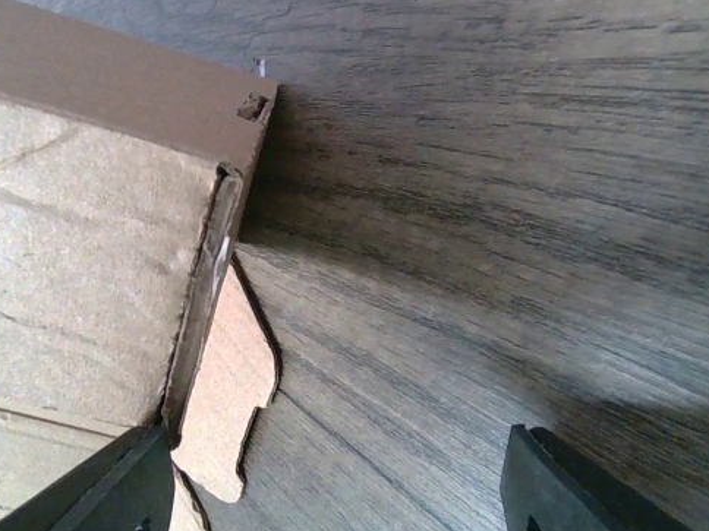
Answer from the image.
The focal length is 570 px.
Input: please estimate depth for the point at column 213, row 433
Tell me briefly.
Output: The distance between the lens and the point at column 213, row 433 is 18.5 cm.
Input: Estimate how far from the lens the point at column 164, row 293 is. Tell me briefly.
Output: The point at column 164, row 293 has a depth from the camera of 8.2 cm.
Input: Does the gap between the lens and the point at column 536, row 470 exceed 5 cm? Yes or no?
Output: yes
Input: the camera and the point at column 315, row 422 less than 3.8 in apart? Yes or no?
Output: no
